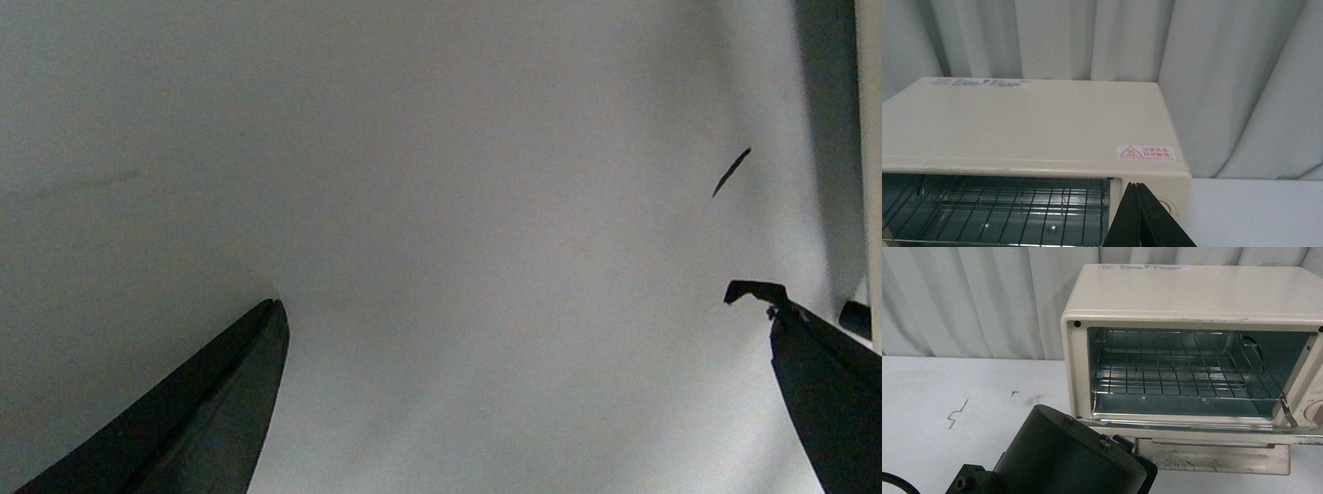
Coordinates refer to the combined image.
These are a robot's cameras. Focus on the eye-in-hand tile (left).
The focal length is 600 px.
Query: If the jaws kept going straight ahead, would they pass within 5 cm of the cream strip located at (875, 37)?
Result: No.
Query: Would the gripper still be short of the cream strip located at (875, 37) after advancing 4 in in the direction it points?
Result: No.
